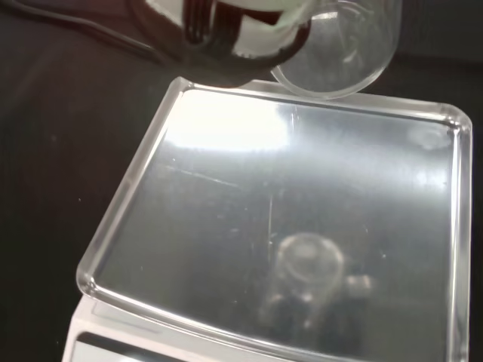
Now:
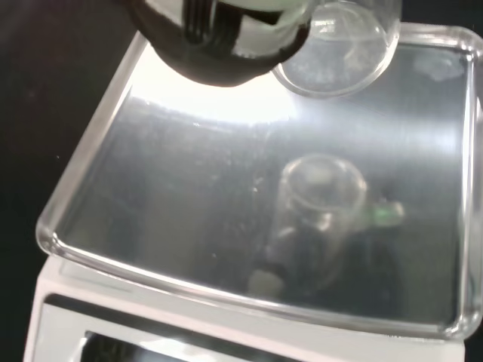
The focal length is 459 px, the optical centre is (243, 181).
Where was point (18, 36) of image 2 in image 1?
[43, 85]
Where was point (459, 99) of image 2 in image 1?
[448, 167]
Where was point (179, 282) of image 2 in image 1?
[203, 325]
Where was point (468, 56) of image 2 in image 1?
[455, 130]
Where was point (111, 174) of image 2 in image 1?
[141, 224]
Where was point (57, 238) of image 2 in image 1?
[95, 283]
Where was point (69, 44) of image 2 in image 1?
[91, 94]
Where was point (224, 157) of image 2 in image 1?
[242, 212]
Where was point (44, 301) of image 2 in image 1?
[77, 339]
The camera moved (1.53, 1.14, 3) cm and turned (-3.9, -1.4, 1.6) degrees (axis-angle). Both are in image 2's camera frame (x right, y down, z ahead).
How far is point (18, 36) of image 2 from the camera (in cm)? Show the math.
Same point in image 1: (43, 85)
Lens distortion: small
Without the rotation = (43, 85) rotated by (3.9, 1.4, -1.6) degrees = (50, 59)
Disparity in x = 50 - 18 = 32 px
Pixels from centre = 50 - 243 = -193 px
Depth = (focal length * move right - pixels from centre * move ahead) / disparity = (459 * 1.53 - (-193) * 3) / 32 = (702.27 - (-579)) / 32 = 1281.27 / 32 = 40.0 cm
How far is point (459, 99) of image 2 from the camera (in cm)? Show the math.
Same point in image 1: (448, 167)
Lens distortion: small
Without the rotation = (448, 167) rotated by (3.9, 1.4, -1.6) degrees = (462, 129)
Disparity in y = 129 - 99 = 30 px
Pixels from centre = 129 - 181 = -52 px
Depth = (focal length * move down - pixels from centre * move ahead) / disparity = (459 * 1.14 - (-52) * 3) / 30 = (523.26 - (-156)) / 30 = 679.26 / 30 = 22.6 cm
